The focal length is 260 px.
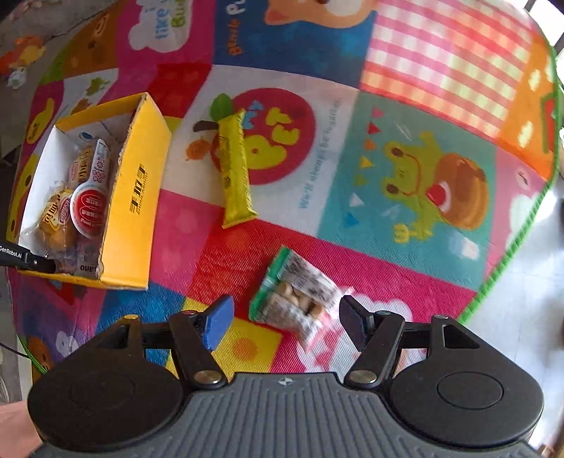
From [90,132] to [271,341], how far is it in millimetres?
305

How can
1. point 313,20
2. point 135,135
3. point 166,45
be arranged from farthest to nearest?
1. point 166,45
2. point 313,20
3. point 135,135

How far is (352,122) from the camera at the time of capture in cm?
27.7

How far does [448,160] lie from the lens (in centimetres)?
26.3

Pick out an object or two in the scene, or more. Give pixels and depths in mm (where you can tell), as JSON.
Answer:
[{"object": "yellow-green snack bar", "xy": [234, 169], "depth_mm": 242}, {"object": "green-edged clear snack packet", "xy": [296, 299]}]

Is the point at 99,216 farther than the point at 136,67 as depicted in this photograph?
No

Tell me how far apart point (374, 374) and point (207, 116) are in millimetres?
312

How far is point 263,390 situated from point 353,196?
0.746ft

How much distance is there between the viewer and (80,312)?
0.750ft

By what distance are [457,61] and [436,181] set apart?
150 mm

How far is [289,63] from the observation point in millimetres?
279

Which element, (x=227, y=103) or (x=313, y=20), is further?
(x=227, y=103)

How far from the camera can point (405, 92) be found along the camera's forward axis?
10.45 inches

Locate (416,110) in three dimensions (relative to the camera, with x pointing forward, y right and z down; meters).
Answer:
(0.279, 0.163, -0.159)

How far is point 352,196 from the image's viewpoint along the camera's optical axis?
255 mm

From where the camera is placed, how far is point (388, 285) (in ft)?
0.759

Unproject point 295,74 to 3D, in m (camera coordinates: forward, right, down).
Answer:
(0.292, 0.011, -0.206)

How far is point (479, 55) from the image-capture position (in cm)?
18.5
